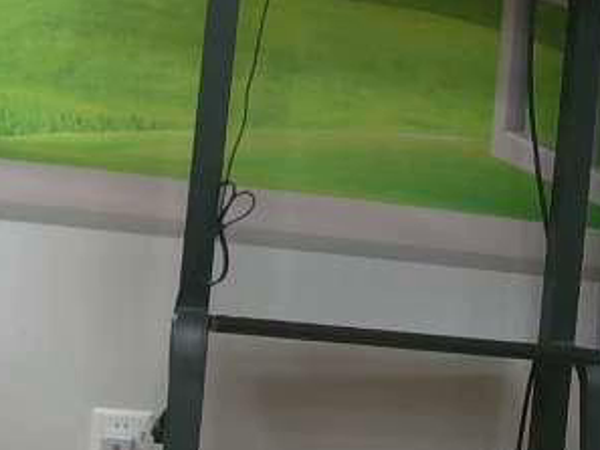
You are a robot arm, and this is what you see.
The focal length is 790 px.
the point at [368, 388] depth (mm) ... 1166
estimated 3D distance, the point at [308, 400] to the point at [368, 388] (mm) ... 93
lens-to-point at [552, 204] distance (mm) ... 1126
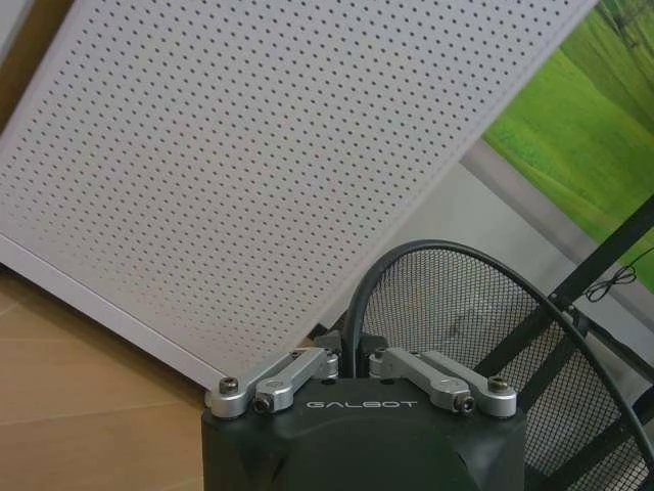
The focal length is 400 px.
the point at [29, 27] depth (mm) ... 553
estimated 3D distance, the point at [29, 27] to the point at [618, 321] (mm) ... 1587
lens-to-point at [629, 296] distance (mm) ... 1222
